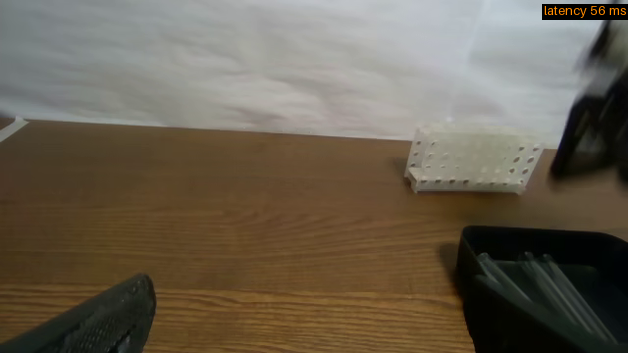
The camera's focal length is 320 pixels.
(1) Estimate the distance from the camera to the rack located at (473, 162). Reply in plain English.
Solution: The camera's distance to the rack located at (473, 162) comes out to 0.458 m.
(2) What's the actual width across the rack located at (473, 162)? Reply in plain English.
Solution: The width of the rack located at (473, 162) is 0.097 m.
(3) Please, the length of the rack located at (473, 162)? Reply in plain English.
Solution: Judging from the image, the rack located at (473, 162) is about 0.184 m long.
